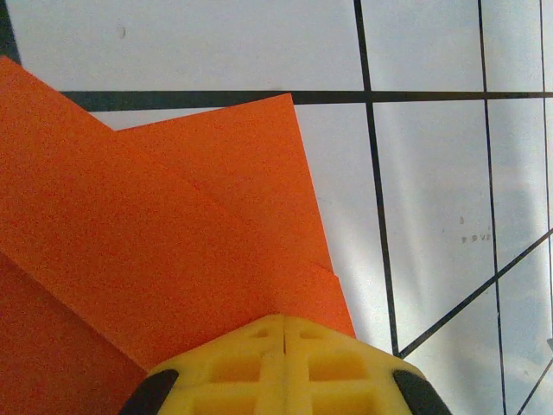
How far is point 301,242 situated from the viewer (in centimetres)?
9.9

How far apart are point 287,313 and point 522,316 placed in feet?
0.675

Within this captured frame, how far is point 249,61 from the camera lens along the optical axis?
8.9 centimetres

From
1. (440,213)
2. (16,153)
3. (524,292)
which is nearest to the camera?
(16,153)

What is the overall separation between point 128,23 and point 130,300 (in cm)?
5.7

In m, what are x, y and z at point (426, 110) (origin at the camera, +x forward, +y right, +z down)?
(0.143, 0.064, -0.042)

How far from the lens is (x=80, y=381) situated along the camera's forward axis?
6.6 centimetres

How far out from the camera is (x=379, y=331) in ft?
0.413

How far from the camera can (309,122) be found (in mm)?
102

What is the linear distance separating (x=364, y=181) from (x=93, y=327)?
0.298 ft

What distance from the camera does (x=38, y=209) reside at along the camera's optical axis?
2.36 inches

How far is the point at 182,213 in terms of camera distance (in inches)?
2.98

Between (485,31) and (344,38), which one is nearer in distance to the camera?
(344,38)

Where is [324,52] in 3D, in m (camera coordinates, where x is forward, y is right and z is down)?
(0.105, 0.015, -0.049)

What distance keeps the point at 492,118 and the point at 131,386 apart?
206 mm

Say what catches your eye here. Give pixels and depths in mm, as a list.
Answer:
- paper (173,225): 74 mm

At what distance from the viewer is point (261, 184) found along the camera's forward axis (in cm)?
9.0

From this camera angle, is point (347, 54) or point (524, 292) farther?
point (524, 292)
